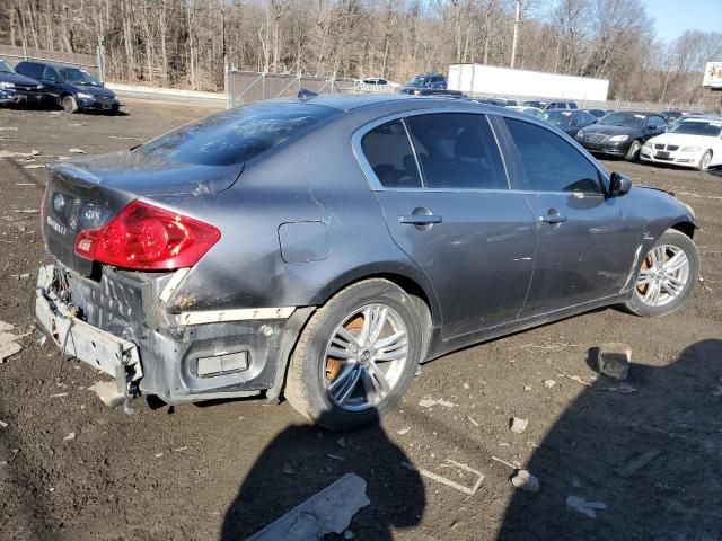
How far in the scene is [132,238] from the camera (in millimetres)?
2539

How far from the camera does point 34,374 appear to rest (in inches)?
141

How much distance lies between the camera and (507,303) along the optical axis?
3.74m

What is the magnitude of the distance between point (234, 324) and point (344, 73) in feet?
225

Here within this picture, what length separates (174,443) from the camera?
3.02 m

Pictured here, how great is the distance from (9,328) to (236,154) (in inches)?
94.7

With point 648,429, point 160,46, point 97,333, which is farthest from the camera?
point 160,46

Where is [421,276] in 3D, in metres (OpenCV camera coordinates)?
(0.33, 0.03, 3.21)

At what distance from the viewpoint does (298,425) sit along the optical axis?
3238mm

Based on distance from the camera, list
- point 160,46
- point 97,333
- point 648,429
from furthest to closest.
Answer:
point 160,46 > point 648,429 > point 97,333

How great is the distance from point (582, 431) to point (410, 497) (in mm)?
1207

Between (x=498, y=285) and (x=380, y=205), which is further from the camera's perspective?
(x=498, y=285)

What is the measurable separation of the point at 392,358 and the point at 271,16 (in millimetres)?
61910

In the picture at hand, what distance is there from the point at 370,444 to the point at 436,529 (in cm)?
67

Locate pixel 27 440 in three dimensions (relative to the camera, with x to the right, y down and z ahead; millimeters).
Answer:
(-1665, 848, 2949)

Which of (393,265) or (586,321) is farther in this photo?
(586,321)

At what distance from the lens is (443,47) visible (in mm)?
75500

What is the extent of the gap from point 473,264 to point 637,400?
1.40 meters

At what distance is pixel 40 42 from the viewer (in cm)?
6091

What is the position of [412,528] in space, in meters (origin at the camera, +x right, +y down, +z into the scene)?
(0.22, 1.10, 2.51)

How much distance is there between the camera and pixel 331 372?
125 inches

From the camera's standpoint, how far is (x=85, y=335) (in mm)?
2777
